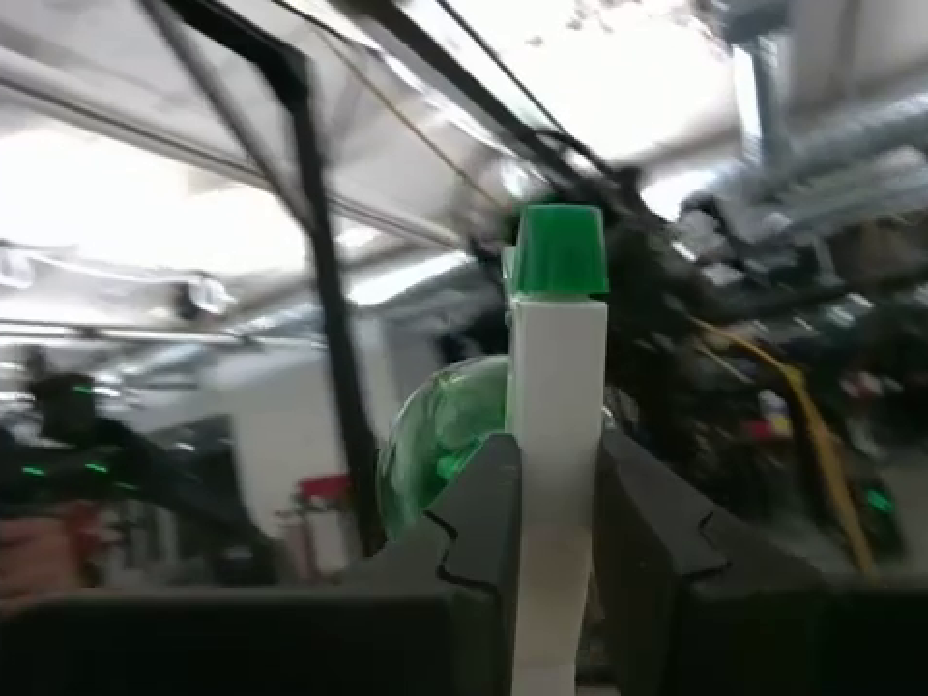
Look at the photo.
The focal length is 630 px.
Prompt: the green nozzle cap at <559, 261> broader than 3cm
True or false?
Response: False.

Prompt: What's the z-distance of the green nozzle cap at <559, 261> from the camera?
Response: Depth: 0.101m.

